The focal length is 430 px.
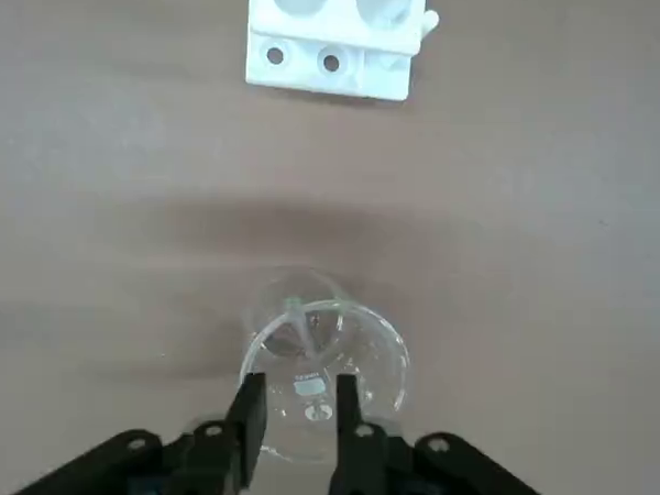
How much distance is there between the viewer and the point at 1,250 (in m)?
0.239

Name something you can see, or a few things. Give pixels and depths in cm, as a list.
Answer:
- flask (325, 374): 27.9 cm

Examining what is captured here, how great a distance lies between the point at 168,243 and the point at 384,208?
139 millimetres

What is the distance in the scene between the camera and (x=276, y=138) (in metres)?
0.263

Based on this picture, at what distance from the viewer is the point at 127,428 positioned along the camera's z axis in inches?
10.62

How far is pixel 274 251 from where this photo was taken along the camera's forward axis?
27.3cm

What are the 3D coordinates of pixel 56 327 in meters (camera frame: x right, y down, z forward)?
(-0.165, 0.048, 0.252)

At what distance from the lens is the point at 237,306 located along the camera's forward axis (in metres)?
0.273

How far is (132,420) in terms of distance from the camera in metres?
0.270

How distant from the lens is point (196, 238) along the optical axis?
0.262 m

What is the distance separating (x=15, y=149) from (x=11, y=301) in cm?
8.8

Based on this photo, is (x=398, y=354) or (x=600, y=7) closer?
(x=398, y=354)

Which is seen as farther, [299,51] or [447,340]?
[447,340]

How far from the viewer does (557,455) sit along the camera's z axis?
1.144 feet

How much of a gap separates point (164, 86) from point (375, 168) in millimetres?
136

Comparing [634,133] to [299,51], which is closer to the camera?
[299,51]

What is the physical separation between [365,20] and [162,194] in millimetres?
153

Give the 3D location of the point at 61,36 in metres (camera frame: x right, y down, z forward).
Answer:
(-0.146, -0.114, 0.231)
